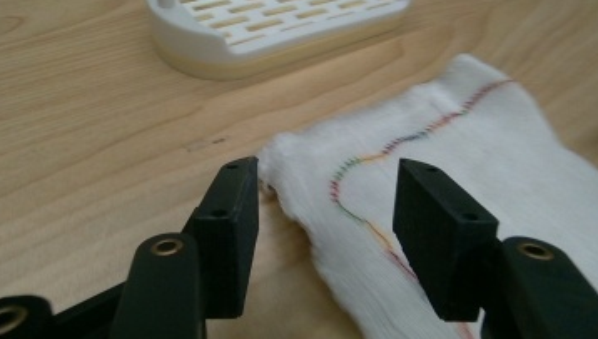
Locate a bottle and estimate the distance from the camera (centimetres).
I can't see the bottle here.
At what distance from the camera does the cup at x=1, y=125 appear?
I don't see any cup in this image.
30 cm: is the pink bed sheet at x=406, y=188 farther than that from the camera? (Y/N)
I don't see a pink bed sheet.
Point to the cloth, then give the depth in centimetres.
x=473, y=167, 15.8 cm
What is the depth value of pixel x=483, y=126?
Seen from the camera, pixel x=483, y=126 lies at a depth of 17.4 cm.
